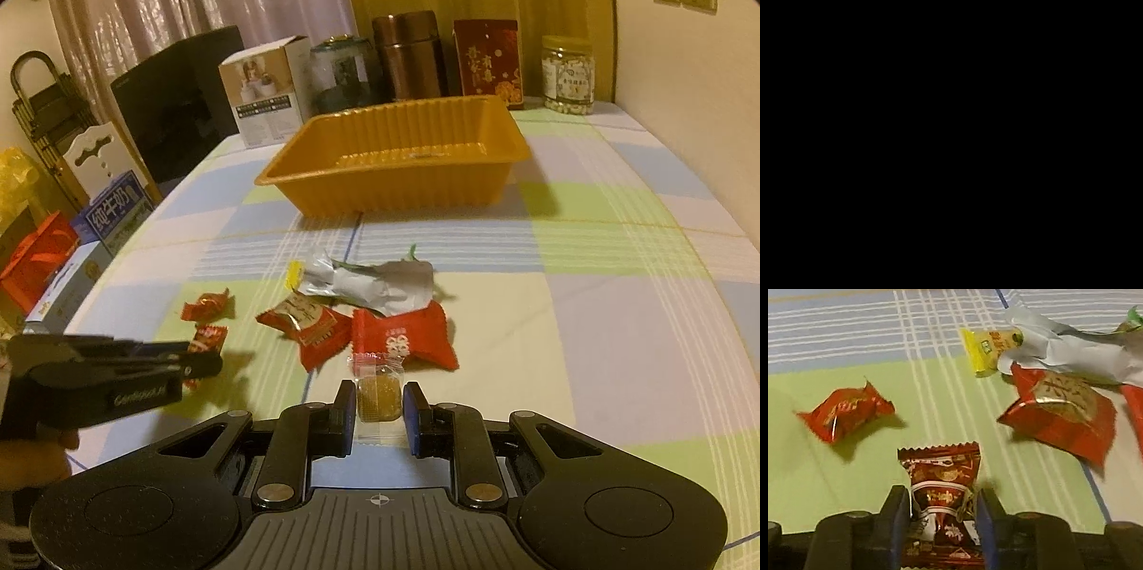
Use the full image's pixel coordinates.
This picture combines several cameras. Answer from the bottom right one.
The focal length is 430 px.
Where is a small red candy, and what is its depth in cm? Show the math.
Pixel: (845, 413)
Edges: (809, 430), (880, 394)
Size in the image = sqrt((880 - 809)^2 + (430 - 394)^2) = 80 px
True size: about 4.0 cm
Distance = focal length * true size / size in the image = 430 * 4.0 / 80 = 21.5 cm
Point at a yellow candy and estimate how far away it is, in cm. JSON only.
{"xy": [992, 346], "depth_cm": 25.0}
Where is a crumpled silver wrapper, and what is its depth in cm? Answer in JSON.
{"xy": [1082, 350], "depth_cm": 23.8}
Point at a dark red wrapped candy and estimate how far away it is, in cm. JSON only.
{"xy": [941, 508], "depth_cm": 14.6}
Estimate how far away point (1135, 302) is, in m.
0.31
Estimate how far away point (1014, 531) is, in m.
0.10
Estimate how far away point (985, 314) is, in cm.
29.2
